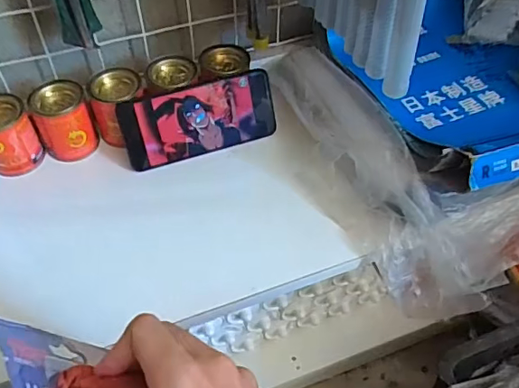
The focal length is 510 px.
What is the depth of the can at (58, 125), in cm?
53.8
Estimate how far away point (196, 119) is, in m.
0.539
